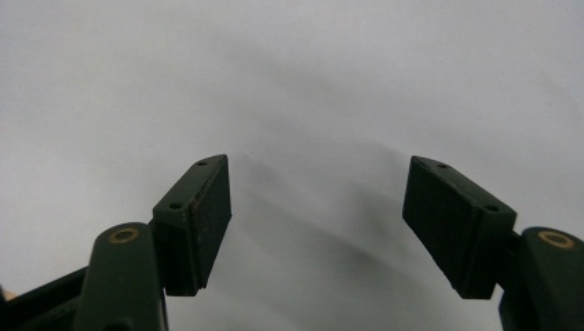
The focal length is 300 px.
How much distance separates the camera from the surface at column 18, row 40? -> 13.3 centimetres.
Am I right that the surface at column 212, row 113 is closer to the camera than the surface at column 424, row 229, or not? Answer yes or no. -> No.
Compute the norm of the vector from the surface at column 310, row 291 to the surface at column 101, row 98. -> 12.0 centimetres.
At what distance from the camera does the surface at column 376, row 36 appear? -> 13.6 centimetres.
